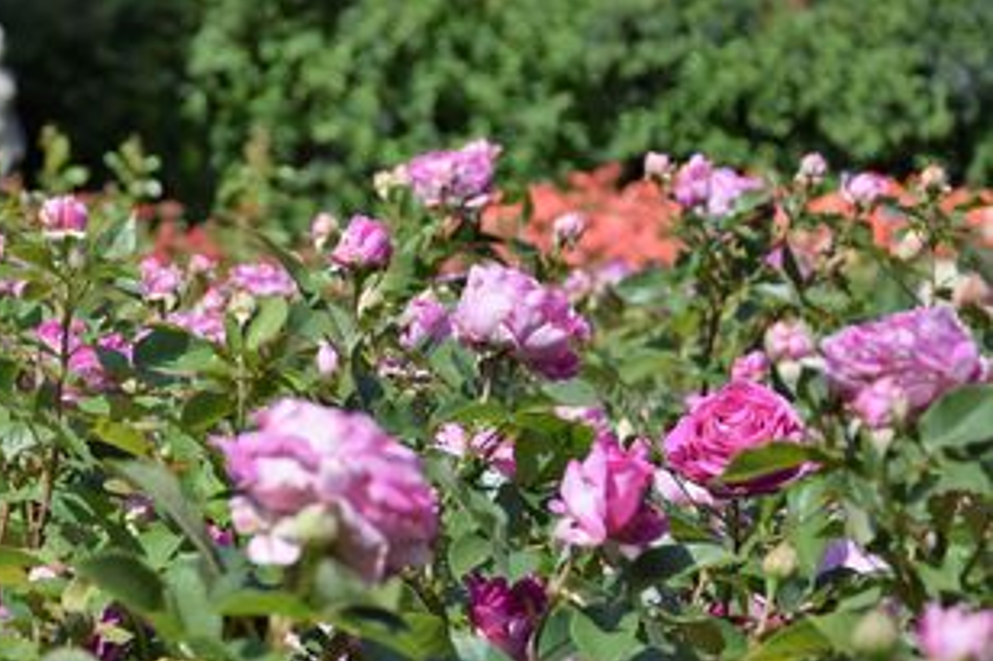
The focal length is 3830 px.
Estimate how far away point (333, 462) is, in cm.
152.0
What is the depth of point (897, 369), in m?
1.720
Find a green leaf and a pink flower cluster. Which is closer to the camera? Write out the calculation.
Green leaf: at (765, 462), depth ≈ 177.9 cm
Pink flower cluster: at (330, 491), depth ≈ 152.3 cm
Comparison: 152.3 < 177.9
Closer to the camera: pink flower cluster
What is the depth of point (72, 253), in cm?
212.1
